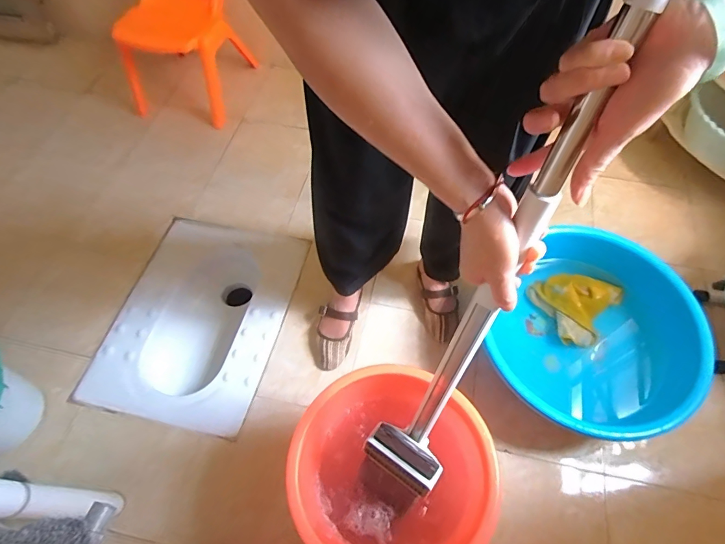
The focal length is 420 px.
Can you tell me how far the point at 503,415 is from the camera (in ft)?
3.130

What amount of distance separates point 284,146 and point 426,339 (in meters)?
0.811

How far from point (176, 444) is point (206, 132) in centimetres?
101.1

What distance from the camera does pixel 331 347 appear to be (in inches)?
40.10

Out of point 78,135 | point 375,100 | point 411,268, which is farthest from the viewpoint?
point 78,135

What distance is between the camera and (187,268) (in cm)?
122.9

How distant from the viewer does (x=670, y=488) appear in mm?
873

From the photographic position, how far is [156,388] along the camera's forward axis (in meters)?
1.068

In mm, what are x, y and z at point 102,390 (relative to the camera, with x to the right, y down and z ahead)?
(-610, 280, 1026)

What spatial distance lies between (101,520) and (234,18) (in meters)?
1.433

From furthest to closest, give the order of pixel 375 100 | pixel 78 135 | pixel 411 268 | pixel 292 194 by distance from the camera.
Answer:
pixel 78 135 → pixel 292 194 → pixel 411 268 → pixel 375 100

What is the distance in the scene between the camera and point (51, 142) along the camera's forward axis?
1418mm

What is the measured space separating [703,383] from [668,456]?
8.82 inches

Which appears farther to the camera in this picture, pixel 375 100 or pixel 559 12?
pixel 559 12

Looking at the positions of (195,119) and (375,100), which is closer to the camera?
(375,100)

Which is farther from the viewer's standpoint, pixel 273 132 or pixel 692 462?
pixel 273 132

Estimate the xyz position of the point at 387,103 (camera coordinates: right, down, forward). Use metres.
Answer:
(0.020, -0.128, 0.316)

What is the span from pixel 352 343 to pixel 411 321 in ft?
0.535

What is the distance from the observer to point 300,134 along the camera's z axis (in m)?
1.421

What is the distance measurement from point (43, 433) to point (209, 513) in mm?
420

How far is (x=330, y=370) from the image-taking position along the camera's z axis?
1.037 m

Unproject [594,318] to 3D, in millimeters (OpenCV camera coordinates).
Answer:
(578, 116, 1002)

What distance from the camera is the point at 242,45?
1.475 meters
